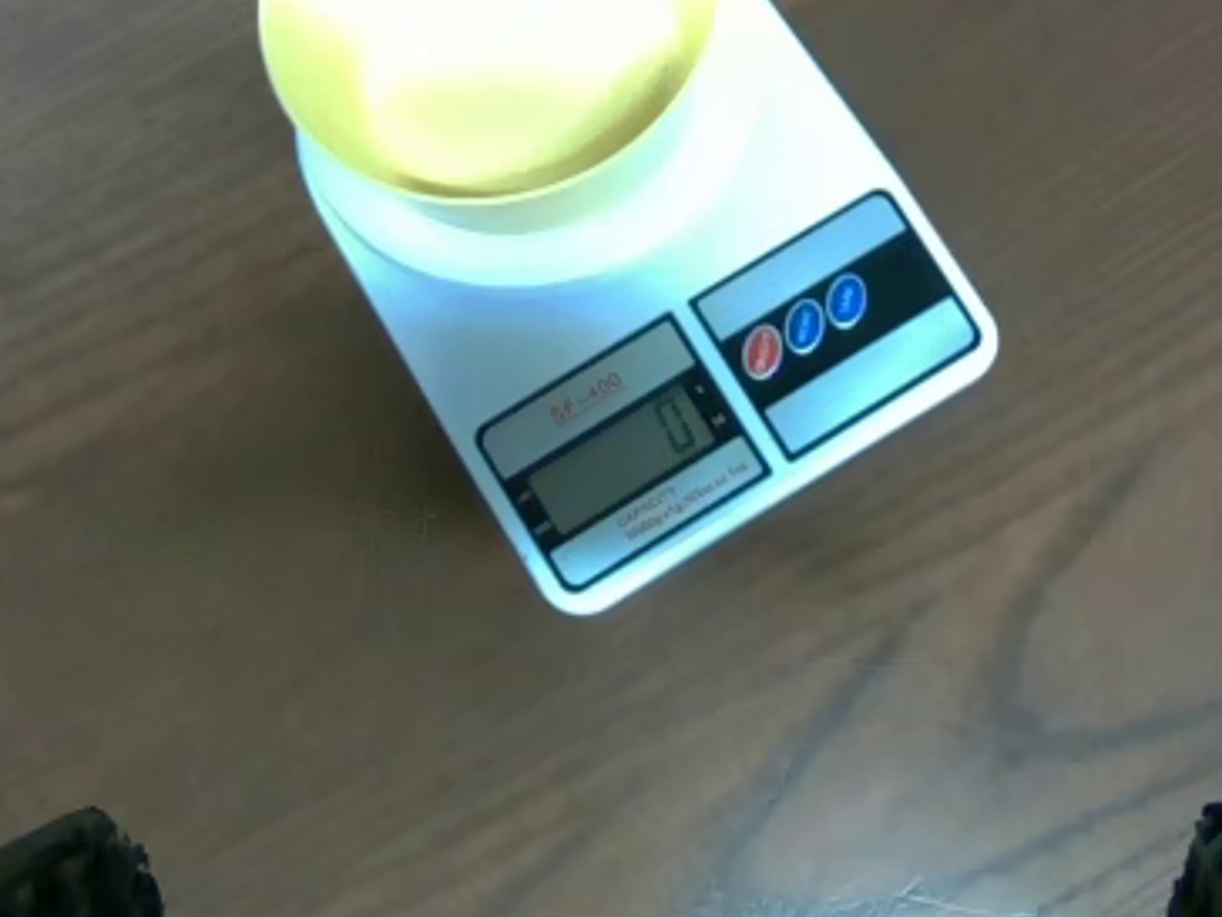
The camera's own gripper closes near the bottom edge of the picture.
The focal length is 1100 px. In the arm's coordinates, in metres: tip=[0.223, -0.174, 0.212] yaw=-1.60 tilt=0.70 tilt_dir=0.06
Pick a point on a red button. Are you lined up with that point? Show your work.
Red button: at (763, 344)
Going straight down, the gripper lands at: (719, 810)
Error right in the picture ≈ 0.013 m
Error up in the picture ≈ 0.130 m
Picture right, in the arm's axes = (cos(yaw), sin(yaw)) = (cos(-1.60), sin(-1.60)) = (-0.029, -1.000)
Picture up, in the arm's axes = (-sin(yaw), cos(yaw)) = (1.000, -0.029)
Move = error right · picture right + error up · picture up = 0.013 · (-0.029, -1.000) + 0.130 · (1.000, -0.029) = (0.130, -0.017) m
Target = tip + move = (0.223, -0.174) + (0.130, -0.017) = (0.353, -0.191) m
Distance to move = √(0.130² + (-0.017)²) = 0.131 m
Lined up (within 0.02 m)? 0.131 ≥ 0.02, so no
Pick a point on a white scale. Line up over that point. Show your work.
White scale: at (673, 337)
Going straight down, the gripper lands at: (719, 810)
Error right in the picture ≈ -0.013 m
Error up in the picture ≈ 0.133 m
Picture right, in the arm's axes = (cos(yaw), sin(yaw)) = (cos(-1.60), sin(-1.60)) = (-0.029, -1.000)
Picture up, in the arm's axes = (-sin(yaw), cos(yaw)) = (1.000, -0.029)
Move = error right · picture right + error up · picture up = -0.013 · (-0.029, -1.000) + 0.133 · (1.000, -0.029) = (0.133, 0.009) m
Target = tip + move = (0.223, -0.174) + (0.133, 0.009) = (0.356, -0.165) m
Distance to move = √(0.133² + 0.009²) = 0.133 m
Lined up to begin with (within 0.02 m)? 0.133 ≥ 0.02, so no
